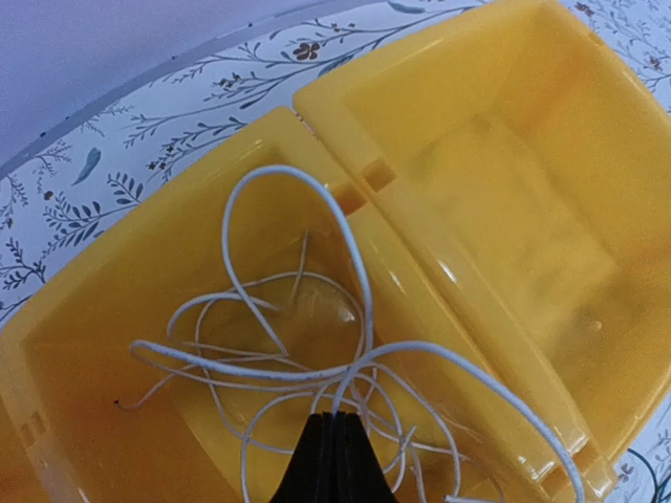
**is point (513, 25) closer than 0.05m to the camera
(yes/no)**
no

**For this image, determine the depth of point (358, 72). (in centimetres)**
approx. 9.2cm

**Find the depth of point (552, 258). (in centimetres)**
approx. 15.1cm

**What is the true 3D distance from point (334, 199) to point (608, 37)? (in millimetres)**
approx. 289mm

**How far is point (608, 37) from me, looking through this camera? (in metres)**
approx. 0.190m

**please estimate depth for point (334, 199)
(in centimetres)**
approx. 8.3cm

